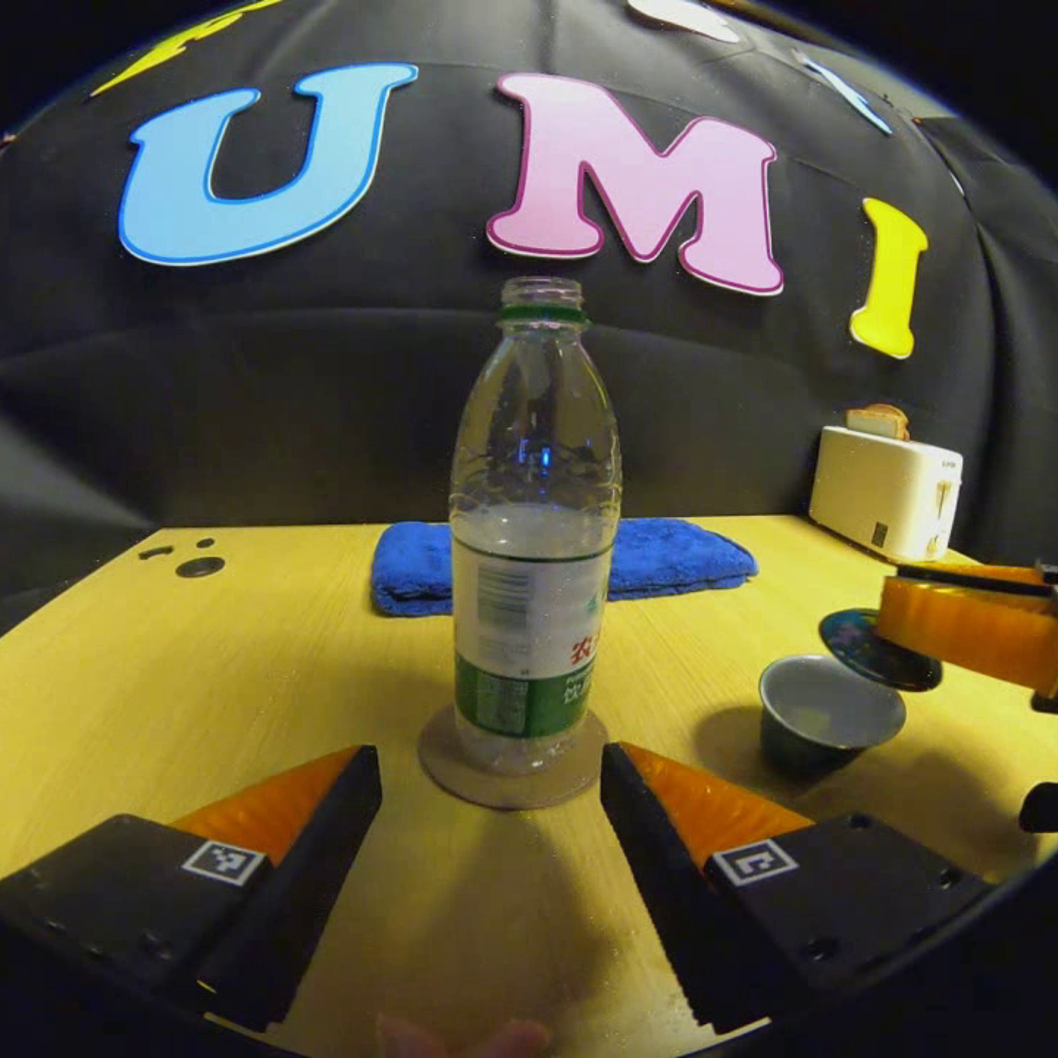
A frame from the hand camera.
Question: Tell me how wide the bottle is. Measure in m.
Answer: 0.058

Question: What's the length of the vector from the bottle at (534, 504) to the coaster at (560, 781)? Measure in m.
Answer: 0.155

